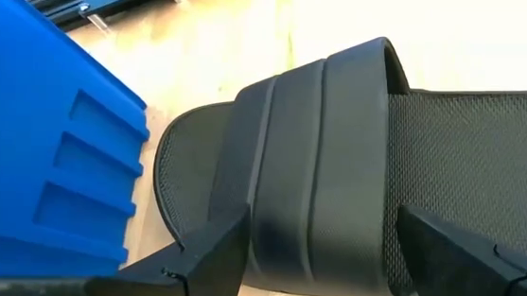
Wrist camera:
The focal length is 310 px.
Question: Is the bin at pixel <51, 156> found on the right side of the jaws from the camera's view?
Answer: No

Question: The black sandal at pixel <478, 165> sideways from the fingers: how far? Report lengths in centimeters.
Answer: Should be 7.1 cm right.

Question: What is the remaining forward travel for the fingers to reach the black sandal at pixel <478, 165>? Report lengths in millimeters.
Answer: It's 28 mm.

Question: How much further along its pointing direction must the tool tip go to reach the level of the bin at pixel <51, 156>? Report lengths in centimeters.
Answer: Roughly 6.0 cm.

